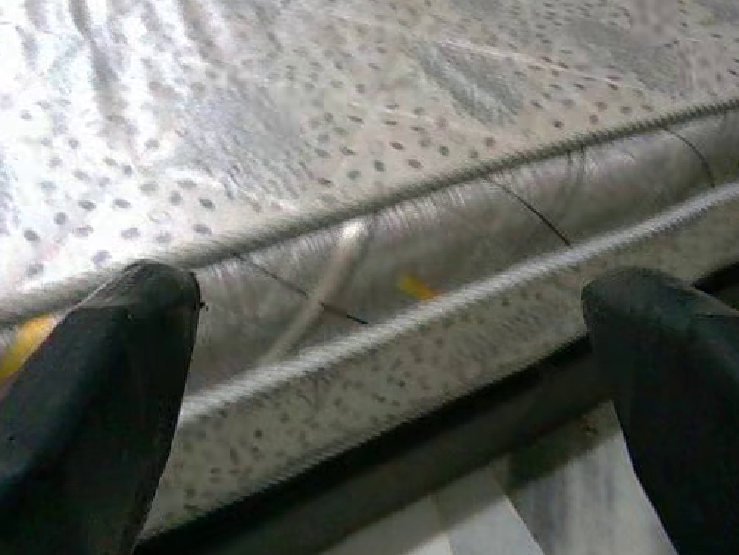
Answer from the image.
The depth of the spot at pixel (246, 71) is 371 millimeters.
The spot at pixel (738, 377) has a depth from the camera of 68 millimeters.
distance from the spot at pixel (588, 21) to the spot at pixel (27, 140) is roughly 414 millimeters
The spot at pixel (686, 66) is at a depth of 446 millimeters.
